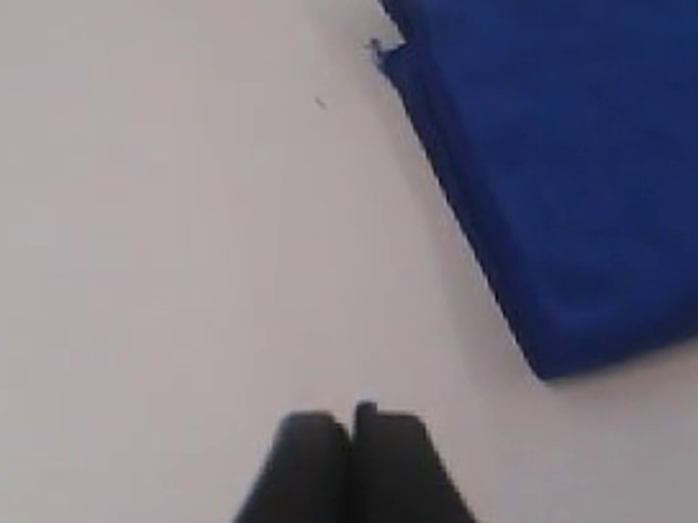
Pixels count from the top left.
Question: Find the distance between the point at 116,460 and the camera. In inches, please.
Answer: 14.3 inches

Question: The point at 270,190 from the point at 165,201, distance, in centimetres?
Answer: 3.5 centimetres

